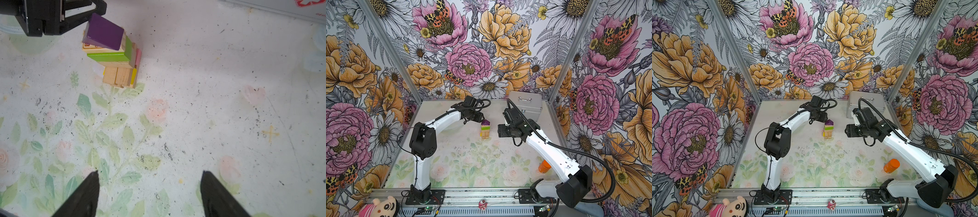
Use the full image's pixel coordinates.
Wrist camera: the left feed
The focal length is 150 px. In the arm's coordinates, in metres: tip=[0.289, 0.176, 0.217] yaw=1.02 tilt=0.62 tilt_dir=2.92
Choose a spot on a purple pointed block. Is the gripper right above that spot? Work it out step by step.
Purple pointed block: at (104, 33)
Spot straight below the gripper: (173, 133)
Error right in the image ≈ -0.072 m
Error up in the image ≈ 0.131 m
Image right, in the arm's axes = (cos(yaw), sin(yaw)) = (cos(1.02), sin(1.02)) = (0.523, 0.852)
Image up, in the arm's axes = (-sin(yaw), cos(yaw)) = (-0.852, 0.523)
Move = error right × image right + error up × image up = -0.072 × (0.523, 0.852) + 0.131 × (-0.852, 0.523) = (-0.149, 0.007) m
Target = tip + move = (0.289, 0.176) + (-0.149, 0.007) = (0.140, 0.183) m
Length of the move = √((-0.149)² + 0.007²) = 0.149 m
Lined up (within 0.02 m)? 0.149 ≥ 0.02, so no
